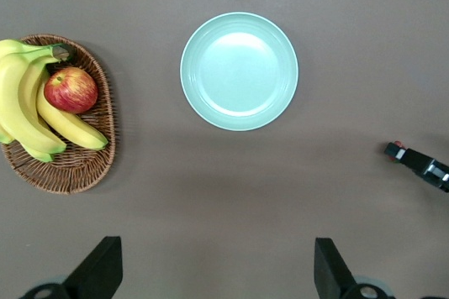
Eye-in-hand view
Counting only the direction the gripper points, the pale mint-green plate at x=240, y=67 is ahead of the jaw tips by 413 millimeters.
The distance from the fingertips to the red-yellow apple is 437 millimeters.
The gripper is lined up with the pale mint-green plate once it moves 10 millimeters to the right and 119 millimeters up.
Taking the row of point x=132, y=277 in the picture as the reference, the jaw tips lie above it.
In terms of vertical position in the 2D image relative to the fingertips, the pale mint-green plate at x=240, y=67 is further up.
